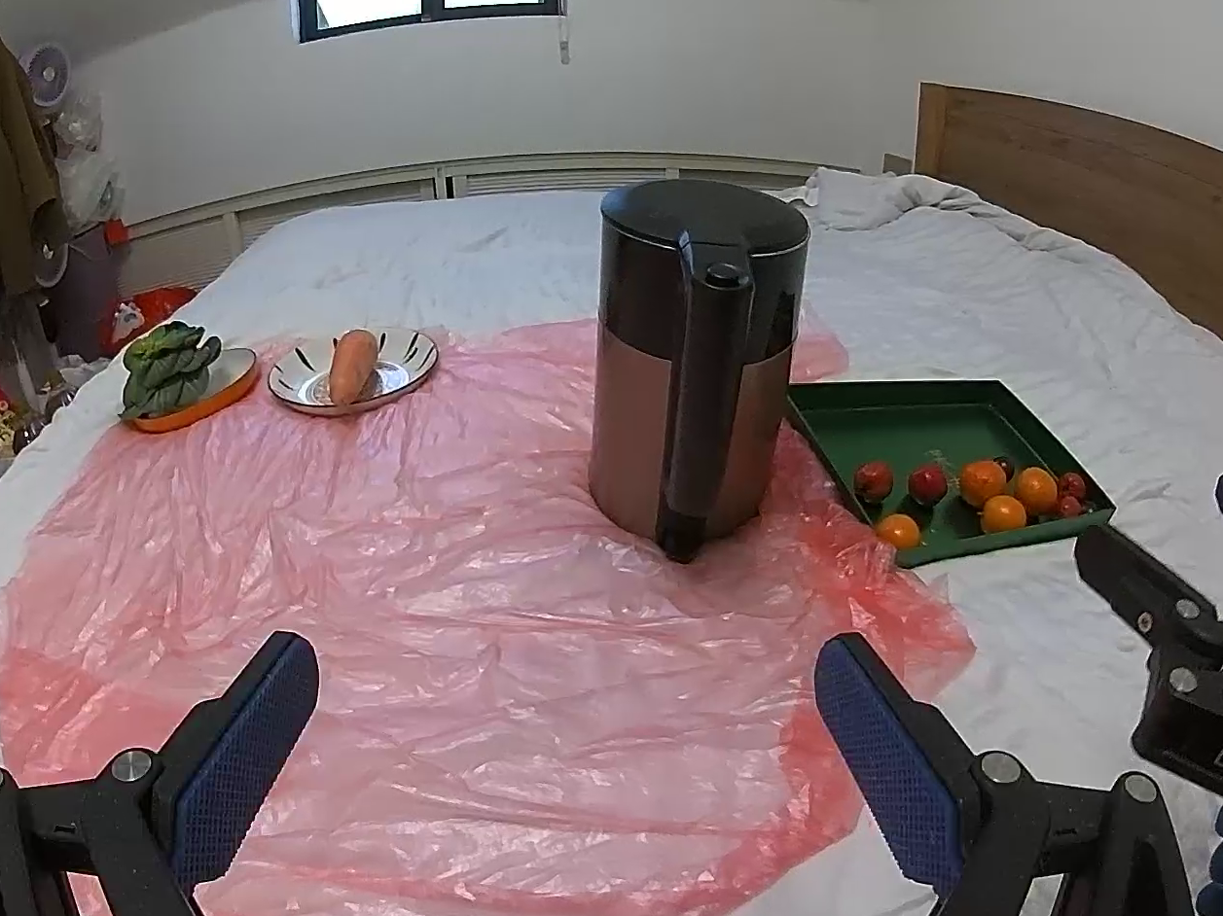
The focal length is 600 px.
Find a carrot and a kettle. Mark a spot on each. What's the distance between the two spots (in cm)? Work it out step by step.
Carrot: pixel (354, 355), depth ≈ 59.2 cm
Kettle: pixel (701, 264), depth ≈ 26.2 cm
Gap in the image plane ≈ 28.2 cm
Depth gap = 59.2 - 26.2 = 33.0 cm
Straight-line distance = sqrt(gap in the image plane^2 + depth gap^2) = sqrt(28.2^2 + 33.0^2) = 43.4 cm
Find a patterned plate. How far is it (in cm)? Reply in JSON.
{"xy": [301, 382], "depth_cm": 61.9}
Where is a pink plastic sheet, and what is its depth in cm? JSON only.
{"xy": [565, 746], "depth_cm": 25.9}
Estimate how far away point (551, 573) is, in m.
0.371
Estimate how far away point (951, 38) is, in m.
1.205
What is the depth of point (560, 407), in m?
0.542
